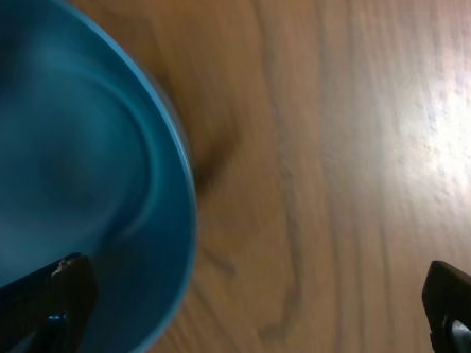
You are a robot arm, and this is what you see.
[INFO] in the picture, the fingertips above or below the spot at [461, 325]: above
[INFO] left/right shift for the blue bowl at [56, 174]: left 10.7 cm
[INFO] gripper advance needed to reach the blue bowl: 9.2 cm
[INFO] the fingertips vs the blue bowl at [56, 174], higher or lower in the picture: lower
